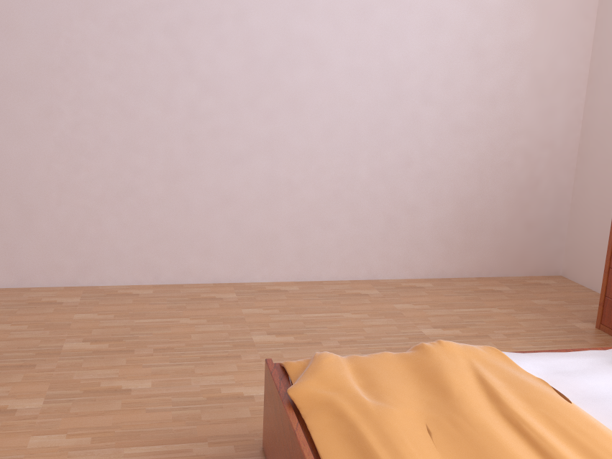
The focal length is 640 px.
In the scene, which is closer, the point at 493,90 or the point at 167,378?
the point at 167,378

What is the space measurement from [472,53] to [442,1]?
0.34m

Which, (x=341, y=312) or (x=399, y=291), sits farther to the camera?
(x=399, y=291)

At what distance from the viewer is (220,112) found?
3.45 metres

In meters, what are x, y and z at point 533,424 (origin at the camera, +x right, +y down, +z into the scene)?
(0.53, 0.46, 1.52)

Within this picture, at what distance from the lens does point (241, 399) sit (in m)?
2.28

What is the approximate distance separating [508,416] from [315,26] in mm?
2497

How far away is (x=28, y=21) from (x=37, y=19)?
42mm

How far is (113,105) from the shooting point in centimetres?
331

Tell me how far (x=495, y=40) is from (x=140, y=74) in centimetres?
201

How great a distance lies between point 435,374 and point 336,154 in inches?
80.9

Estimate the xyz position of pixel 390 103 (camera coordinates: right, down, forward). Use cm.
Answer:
(48, -72, 365)

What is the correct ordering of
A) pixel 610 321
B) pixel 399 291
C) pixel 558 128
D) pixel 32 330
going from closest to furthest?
1. pixel 32 330
2. pixel 610 321
3. pixel 399 291
4. pixel 558 128

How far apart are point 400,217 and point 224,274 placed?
1.10m

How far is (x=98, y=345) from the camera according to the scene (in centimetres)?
270

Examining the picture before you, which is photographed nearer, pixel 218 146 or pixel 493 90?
pixel 218 146

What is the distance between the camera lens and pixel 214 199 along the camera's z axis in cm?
354

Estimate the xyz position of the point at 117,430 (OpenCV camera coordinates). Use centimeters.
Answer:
(-61, 65, 203)

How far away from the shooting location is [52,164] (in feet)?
10.8

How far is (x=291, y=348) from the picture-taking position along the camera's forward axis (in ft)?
9.09

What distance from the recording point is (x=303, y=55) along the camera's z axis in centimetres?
348

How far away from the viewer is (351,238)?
12.4 ft

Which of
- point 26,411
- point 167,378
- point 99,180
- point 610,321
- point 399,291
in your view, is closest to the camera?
point 26,411
